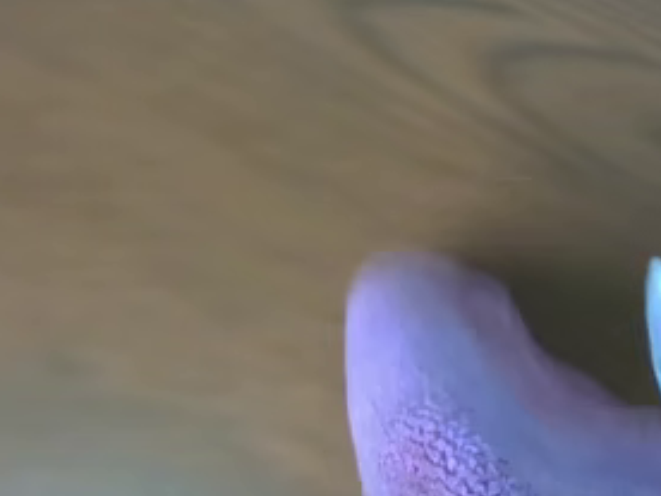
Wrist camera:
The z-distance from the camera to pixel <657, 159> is 40.8 cm.
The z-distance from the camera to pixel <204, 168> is 42.9 cm.
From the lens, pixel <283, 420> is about 37.7 cm away.
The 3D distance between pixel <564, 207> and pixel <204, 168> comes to 19.1 cm.
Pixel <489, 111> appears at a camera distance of 42.8 cm.
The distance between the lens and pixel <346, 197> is 41.6 cm.
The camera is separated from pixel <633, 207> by 39.9 cm.
